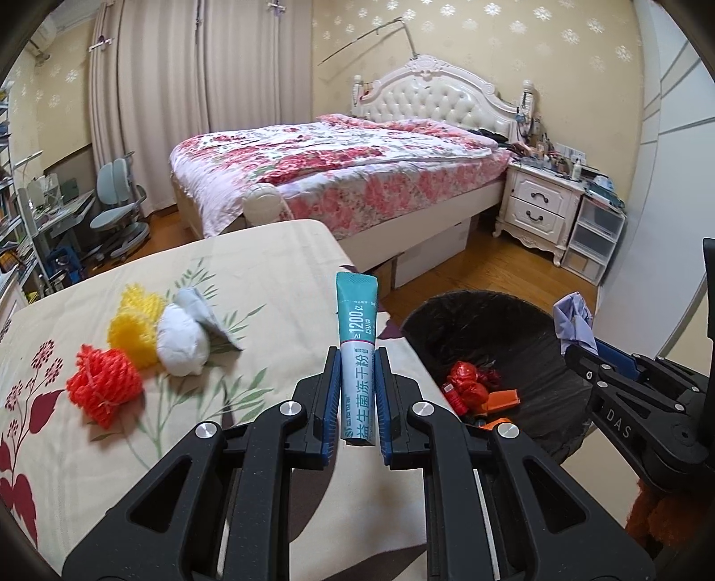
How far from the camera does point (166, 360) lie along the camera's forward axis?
0.17 m

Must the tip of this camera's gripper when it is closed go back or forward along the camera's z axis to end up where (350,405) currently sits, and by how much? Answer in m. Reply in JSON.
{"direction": "back", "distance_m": 0.029}

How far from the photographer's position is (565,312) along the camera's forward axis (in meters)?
0.17

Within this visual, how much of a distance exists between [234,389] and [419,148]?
45.77 inches

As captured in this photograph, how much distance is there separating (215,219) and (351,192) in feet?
1.27

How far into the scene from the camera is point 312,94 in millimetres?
2736

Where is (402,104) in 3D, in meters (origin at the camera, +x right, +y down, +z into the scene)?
(0.414, -1.743, 2.174)

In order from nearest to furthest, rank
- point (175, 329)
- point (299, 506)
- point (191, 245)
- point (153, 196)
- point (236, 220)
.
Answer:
point (299, 506)
point (175, 329)
point (191, 245)
point (236, 220)
point (153, 196)

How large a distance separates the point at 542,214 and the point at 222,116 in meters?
2.98

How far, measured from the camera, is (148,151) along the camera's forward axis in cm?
182.4

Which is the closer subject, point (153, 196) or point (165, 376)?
point (165, 376)

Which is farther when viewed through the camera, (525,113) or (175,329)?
(525,113)

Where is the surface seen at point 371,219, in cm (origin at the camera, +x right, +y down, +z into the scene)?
(4.1, -22.6, 88.3)

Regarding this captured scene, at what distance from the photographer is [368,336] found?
0.12m

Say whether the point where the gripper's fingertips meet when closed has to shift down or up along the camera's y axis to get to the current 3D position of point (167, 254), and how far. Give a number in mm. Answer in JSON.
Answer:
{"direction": "up", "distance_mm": 86}

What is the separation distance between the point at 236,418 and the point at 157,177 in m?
2.94

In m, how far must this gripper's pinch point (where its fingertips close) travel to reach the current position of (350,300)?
0.03

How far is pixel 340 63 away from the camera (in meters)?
2.46

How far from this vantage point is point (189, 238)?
185.0 cm

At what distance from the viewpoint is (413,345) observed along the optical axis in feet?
1.11

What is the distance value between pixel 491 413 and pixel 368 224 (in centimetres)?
70.4

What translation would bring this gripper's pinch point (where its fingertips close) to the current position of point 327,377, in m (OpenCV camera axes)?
(-0.011, -0.003, -0.035)

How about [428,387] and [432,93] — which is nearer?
[428,387]

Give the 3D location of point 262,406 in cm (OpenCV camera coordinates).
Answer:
(-6.7, 8.2, 17.1)

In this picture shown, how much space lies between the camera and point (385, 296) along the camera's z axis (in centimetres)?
126.9

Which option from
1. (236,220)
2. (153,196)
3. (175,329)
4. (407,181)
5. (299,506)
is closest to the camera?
(299,506)

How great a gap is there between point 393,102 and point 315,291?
8.847 feet
